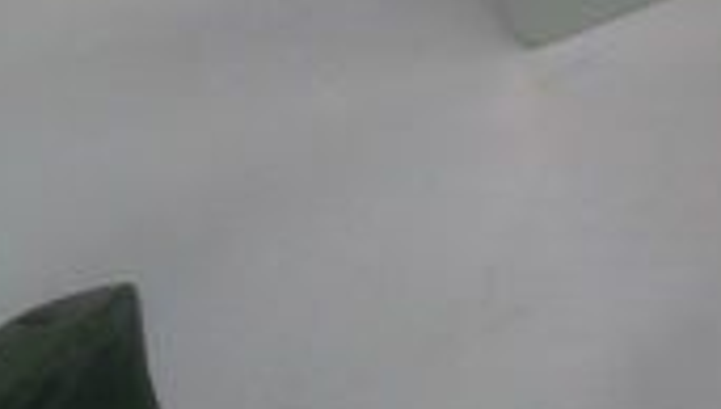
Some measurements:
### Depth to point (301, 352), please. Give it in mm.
I'd say 144mm.

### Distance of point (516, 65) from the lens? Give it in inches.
That's 7.3in.

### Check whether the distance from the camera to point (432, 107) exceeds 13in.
No

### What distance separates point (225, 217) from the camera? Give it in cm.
It's about 16.0cm away.

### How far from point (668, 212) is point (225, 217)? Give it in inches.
Around 3.1in, point to point.

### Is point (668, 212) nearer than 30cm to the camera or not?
Yes

